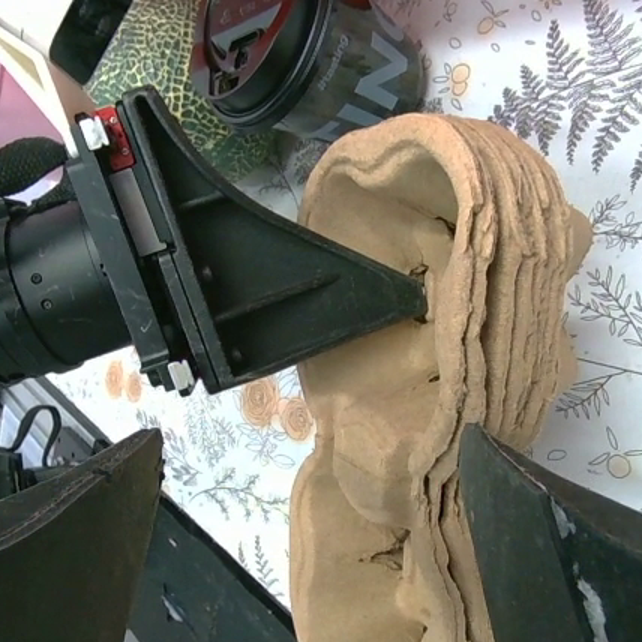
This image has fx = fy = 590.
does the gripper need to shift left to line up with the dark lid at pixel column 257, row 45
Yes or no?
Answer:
Yes.
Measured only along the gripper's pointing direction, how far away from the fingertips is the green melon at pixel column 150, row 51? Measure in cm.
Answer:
Approx. 24.7 centimetres.
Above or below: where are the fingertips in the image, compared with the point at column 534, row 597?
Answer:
Above.
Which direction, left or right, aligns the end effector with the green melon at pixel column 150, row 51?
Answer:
Left.
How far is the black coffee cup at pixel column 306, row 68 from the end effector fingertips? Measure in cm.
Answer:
Approx. 17.5 centimetres.
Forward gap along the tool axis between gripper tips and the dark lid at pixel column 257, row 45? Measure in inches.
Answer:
Approx. 7.2 inches.
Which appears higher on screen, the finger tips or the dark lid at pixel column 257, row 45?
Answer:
The dark lid at pixel column 257, row 45.
